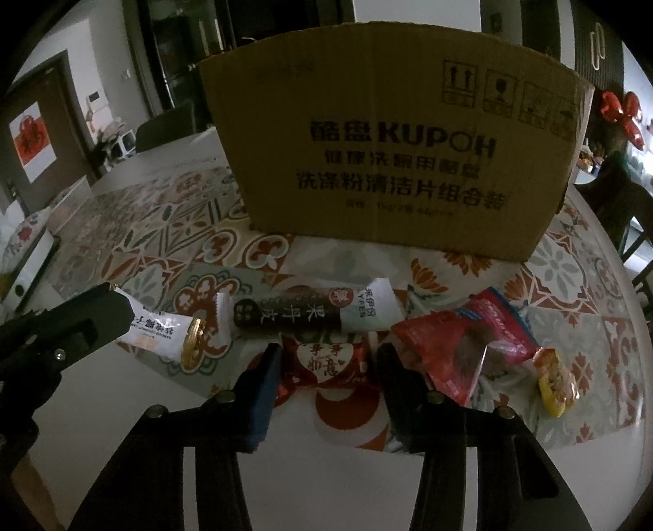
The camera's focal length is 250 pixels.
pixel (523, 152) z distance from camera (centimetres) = 9.2
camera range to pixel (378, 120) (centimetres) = 10.8
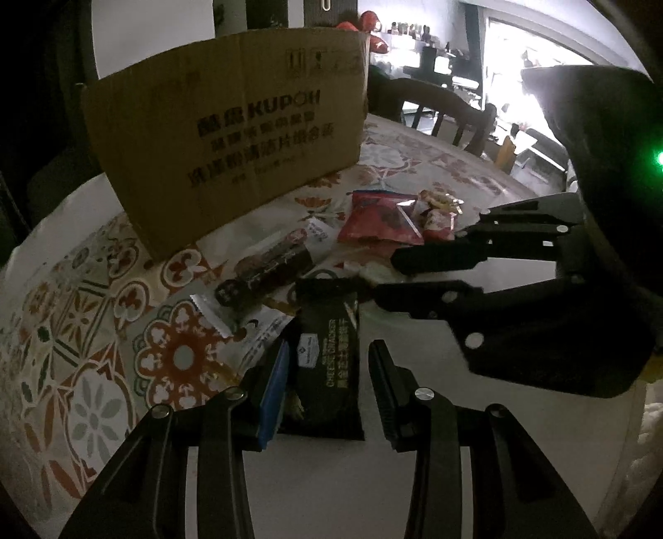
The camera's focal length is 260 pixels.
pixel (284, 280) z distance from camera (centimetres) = 15.6
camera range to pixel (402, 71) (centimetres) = 240.2
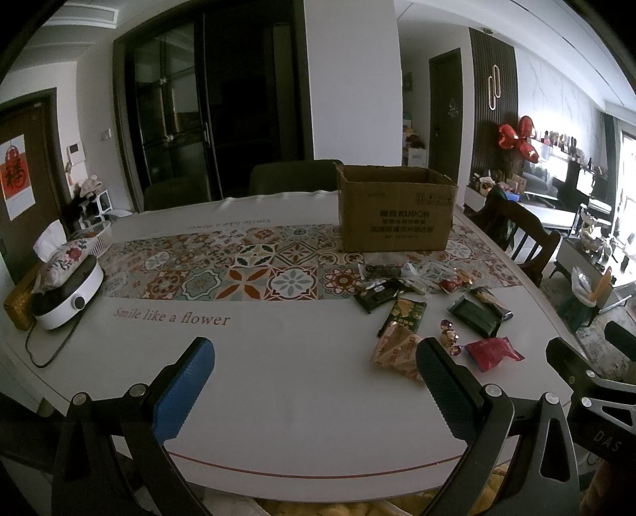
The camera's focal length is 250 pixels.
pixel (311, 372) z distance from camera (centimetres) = 27.9
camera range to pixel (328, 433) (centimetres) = 21.2
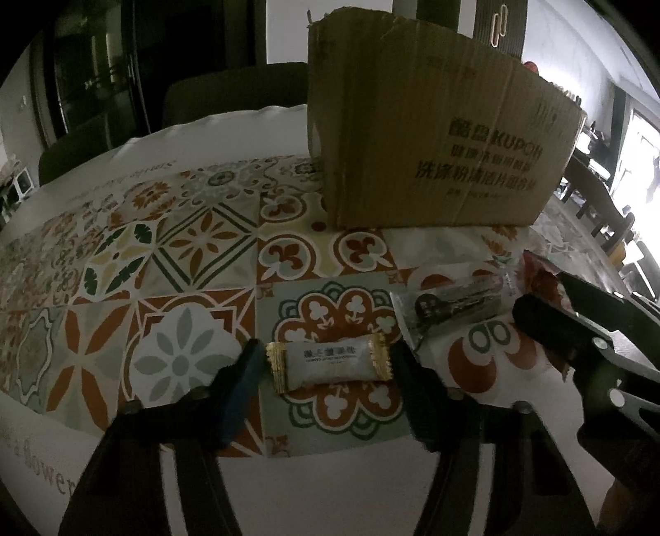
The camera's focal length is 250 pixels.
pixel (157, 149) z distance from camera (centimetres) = 32.8
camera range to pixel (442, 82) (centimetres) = 9.5
